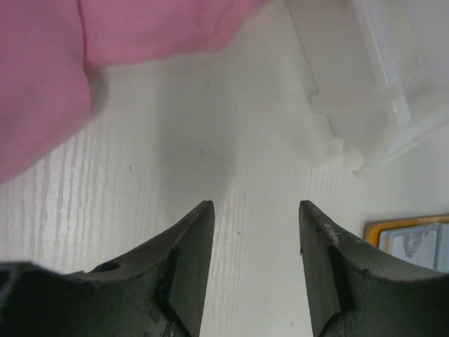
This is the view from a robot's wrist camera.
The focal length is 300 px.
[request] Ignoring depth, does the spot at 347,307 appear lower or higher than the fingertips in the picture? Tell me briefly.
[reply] The spot at 347,307 is lower in the picture.
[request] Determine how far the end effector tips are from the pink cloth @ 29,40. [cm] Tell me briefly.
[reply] I'd put it at 13.1 cm.
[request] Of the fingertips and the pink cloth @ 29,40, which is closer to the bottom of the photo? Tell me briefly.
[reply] The fingertips are closer to the bottom edge than the pink cloth @ 29,40.
